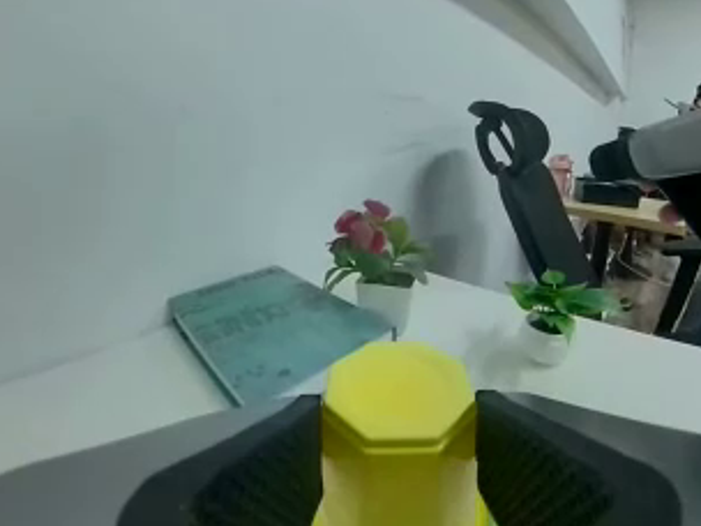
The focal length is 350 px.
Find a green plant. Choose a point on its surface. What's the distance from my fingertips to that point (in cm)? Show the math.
Where the fingertips would meet: at (422, 390), depth ≈ 11.0 cm
Green plant: at (552, 303), depth ≈ 31.8 cm
Forward = object depth - fingertip depth = 31.8 - 11.0 = 20.8 cm
Right of the fingertips ≈ 14.1 cm
Down from the fingertips ≈ 1.8 cm
Distance = √(forward² + right² + down²) = √(20.8² + 14.1² + 1.8²) = 25.2 cm
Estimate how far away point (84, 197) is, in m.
0.305
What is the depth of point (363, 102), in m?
0.617
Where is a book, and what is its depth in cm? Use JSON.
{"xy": [266, 331], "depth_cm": 34.7}
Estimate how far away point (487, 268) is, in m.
1.225
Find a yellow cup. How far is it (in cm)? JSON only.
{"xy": [418, 467], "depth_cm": 8.4}
